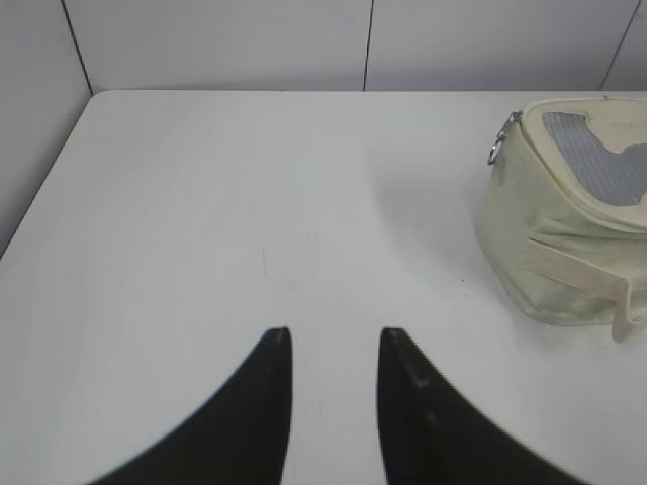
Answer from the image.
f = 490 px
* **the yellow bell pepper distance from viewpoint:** No yellow bell pepper in view.
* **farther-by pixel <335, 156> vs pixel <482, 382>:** 179 millimeters.
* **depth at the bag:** 313 millimeters.
